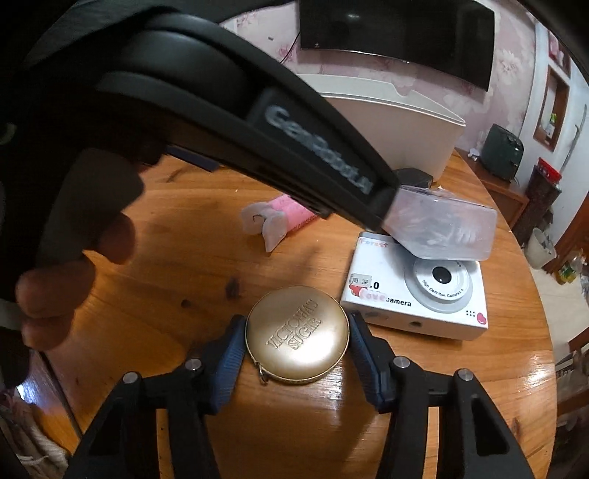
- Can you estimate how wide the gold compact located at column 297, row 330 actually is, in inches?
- approx. 2.0 inches
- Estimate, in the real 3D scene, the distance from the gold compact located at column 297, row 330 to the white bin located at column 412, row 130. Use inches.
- approx. 8.0 inches
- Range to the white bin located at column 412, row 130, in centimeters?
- approx. 17.1 centimeters
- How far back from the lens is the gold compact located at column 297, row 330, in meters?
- approx. 0.106 meters
